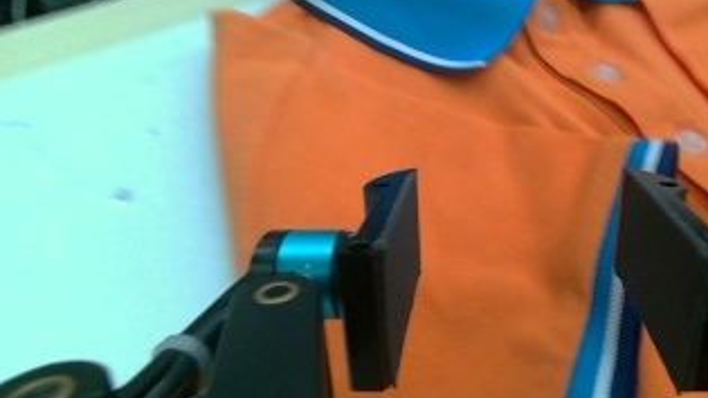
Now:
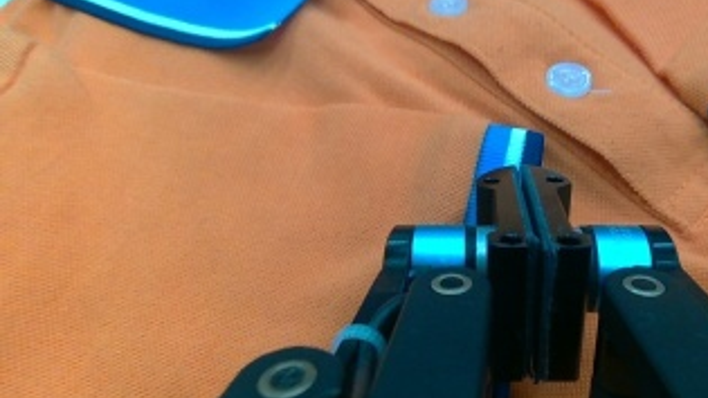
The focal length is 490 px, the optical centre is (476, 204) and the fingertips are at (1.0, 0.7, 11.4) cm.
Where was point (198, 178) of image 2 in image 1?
[424, 159]
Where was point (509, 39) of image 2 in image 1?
[652, 106]
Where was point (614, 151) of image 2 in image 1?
out of view
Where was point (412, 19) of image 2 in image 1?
[579, 78]
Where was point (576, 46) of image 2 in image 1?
[697, 120]
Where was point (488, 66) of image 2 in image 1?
[637, 122]
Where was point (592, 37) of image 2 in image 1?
[707, 116]
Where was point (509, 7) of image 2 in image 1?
[651, 84]
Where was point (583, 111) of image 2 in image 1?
[702, 165]
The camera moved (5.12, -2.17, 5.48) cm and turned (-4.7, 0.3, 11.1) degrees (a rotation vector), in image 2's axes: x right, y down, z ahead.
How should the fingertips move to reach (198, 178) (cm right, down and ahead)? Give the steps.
Same point in image 1: (424, 159)
Lens distortion: small
Without the rotation = (424, 159) rotated by (4.7, -0.3, -11.1) degrees = (409, 130)
Shift in x = 409 − 198 = 211 px
Pixels from centre = 409 − 476 = -67 px
Depth = (focal length × move right − pixels from centre × move ahead) ÷ shift = (490 × 5.12 − (-67) × 5.48) ÷ 211 = (2508.8 − (-367.16)) ÷ 211 = 2875.96 ÷ 211 = 13.6 cm
Right of the camera = (x − centre x) × depth ÷ focal length = (198 − 476) × 13.6 ÷ 490 = -7.7 cm
Down from the camera = (y − centre y) × depth ÷ focal length = (178 − 204) × 13.6 ÷ 490 = -0.7 cm
From the fingertips = (right, down, depth) − fingertips = (-7.7, -0.7, 13.6) − (1.0, 0.7, 11.4) = (-8.7, -1.4, 2.2) cm
Is that point where the fingertips would close? no
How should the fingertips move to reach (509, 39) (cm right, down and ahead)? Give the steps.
Same point in image 1: (652, 106)
Lens distortion: small
Without the rotation = (652, 106) rotated by (4.7, -0.3, -11.1) degrees = (627, 31)
Shift in x = 627 − 509 = 118 px
Pixels from centre = 627 − 476 = 151 px
Depth = (focal length × move right − pixels from centre × move ahead) ÷ shift = (490 × 5.12 − 151 × 5.48) ÷ 118 = (2508.8 − 827.48) ÷ 118 = 1681.32 ÷ 118 = 14.2 cm
Right of the camera = (x − centre x) × depth ÷ focal length = (509 − 476) × 14.2 ÷ 490 = 1.0 cm
Down from the camera = (y − centre y) × depth ÷ focal length = (39 − 204) × 14.2 ÷ 490 = -4.8 cm
From the fingertips = (right, down, depth) − fingertips = (1.0, -4.8, 14.2) − (1.0, 0.7, 11.4) = (0.0, -5.5, 2.8) cm
Is that point where the fingertips would close? no
